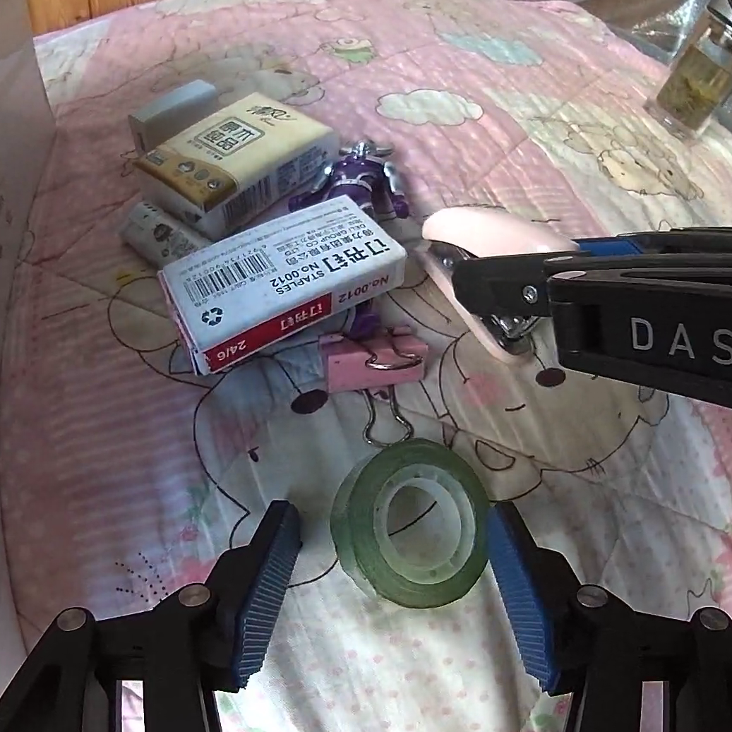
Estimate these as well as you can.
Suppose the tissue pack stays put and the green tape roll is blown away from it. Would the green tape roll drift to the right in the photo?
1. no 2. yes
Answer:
2. yes
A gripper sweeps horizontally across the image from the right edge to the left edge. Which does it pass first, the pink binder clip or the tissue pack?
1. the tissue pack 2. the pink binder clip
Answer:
2. the pink binder clip
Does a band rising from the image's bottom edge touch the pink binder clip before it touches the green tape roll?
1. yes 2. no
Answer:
2. no
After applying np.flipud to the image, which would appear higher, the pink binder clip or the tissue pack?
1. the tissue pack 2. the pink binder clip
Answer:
2. the pink binder clip
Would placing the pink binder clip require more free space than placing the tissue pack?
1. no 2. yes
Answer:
1. no
